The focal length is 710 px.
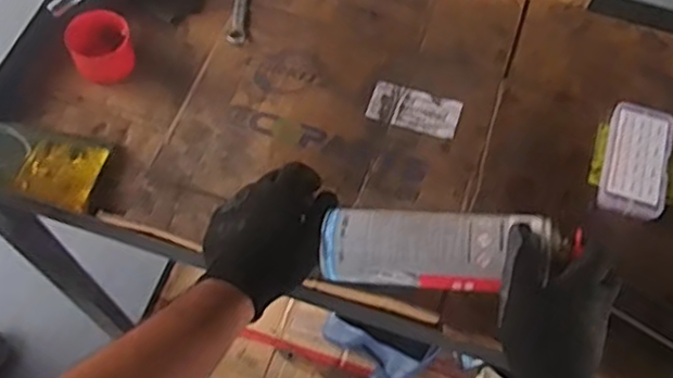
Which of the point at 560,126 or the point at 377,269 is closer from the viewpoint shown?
the point at 377,269

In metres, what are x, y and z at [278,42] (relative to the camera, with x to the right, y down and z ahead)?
(-0.067, -0.171, 0.829)

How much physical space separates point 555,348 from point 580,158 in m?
0.29

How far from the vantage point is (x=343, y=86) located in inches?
31.74

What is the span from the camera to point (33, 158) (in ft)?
2.46

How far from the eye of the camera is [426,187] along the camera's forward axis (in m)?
0.74

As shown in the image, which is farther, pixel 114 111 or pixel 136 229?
pixel 114 111

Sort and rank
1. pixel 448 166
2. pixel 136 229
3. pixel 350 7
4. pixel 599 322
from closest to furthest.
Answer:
pixel 599 322
pixel 136 229
pixel 448 166
pixel 350 7

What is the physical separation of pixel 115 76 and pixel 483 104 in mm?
415

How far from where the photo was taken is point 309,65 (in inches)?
32.14

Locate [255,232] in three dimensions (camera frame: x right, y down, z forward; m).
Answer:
(-0.070, 0.038, 0.619)

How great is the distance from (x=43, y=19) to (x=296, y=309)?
0.84 m

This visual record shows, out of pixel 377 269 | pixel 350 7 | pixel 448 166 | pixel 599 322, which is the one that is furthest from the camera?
pixel 350 7

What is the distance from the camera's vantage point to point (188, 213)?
73.2 cm

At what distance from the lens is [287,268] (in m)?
0.62

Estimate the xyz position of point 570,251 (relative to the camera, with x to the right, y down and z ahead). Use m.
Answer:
(0.198, 0.053, 0.590)

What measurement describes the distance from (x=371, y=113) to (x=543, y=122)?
0.633 ft

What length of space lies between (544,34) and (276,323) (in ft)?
2.85

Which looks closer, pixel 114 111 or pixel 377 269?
pixel 377 269

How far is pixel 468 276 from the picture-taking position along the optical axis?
59.4 centimetres

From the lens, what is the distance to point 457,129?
779 millimetres

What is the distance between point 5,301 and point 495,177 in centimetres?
126.5

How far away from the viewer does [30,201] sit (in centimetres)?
73.8
